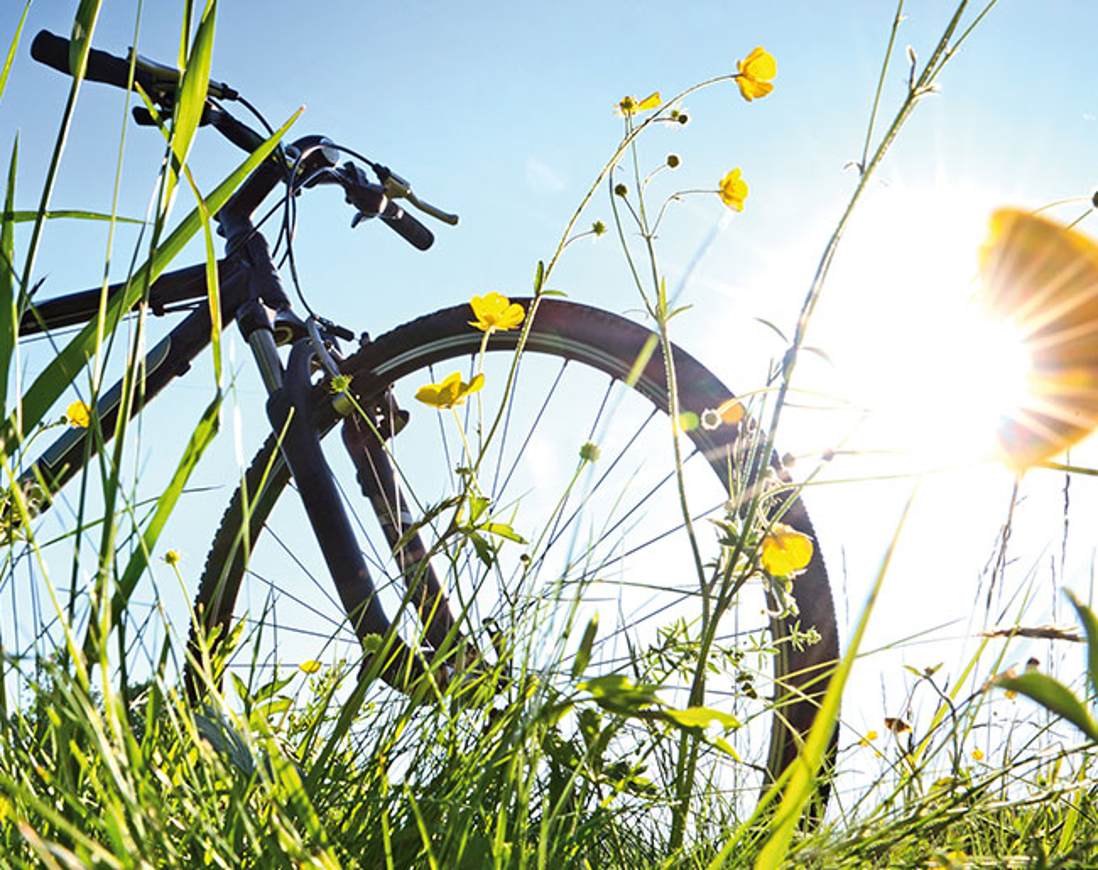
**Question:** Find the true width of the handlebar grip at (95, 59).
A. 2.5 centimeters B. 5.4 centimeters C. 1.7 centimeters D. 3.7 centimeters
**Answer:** D.

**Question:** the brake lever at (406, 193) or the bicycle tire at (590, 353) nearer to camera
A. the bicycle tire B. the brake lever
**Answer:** A.

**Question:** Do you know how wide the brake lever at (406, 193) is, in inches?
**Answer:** 0.6 inches.

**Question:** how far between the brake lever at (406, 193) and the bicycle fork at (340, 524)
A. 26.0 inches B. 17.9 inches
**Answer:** B.

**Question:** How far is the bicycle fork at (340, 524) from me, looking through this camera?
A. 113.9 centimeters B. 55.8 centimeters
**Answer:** A.

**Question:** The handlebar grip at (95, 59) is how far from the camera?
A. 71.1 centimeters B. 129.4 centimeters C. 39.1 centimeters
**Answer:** B.

